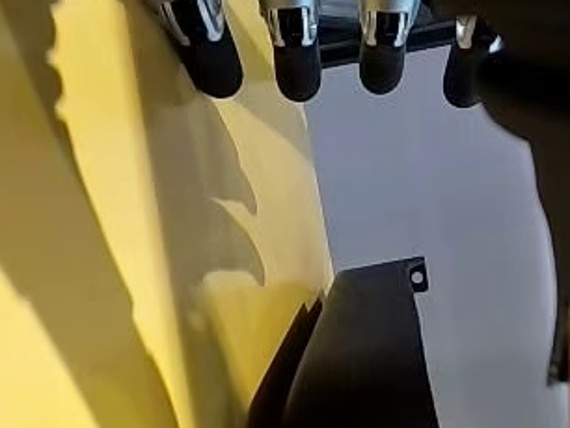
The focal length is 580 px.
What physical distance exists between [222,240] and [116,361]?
2.39 inches

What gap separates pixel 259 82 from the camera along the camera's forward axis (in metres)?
0.220

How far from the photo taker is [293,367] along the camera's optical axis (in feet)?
0.600

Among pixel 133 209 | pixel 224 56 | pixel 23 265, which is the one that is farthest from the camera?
pixel 224 56

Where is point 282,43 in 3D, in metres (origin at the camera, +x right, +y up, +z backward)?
(-0.001, 0.050, -0.175)

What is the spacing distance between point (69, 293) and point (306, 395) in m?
0.090

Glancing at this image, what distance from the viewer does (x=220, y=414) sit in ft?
0.417

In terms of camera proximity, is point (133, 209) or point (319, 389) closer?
point (133, 209)

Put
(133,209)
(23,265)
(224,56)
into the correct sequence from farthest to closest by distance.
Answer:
(224,56), (133,209), (23,265)

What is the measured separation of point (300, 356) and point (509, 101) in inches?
5.68

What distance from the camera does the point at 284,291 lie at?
19.7 centimetres

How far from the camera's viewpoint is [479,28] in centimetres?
15.1

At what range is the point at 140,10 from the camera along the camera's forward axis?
12.9 cm

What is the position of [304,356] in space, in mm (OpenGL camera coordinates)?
(6, -46, -184)

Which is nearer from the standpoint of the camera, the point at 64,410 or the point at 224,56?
the point at 64,410

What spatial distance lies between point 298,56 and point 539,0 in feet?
0.436

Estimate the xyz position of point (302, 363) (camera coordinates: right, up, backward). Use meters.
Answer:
(0.006, -0.047, -0.178)

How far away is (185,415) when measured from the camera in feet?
0.366

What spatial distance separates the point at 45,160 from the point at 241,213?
0.281ft

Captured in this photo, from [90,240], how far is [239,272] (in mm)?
68

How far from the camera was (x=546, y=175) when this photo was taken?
2.38 inches

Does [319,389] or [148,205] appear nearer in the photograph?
[148,205]

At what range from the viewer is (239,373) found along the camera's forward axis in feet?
0.466
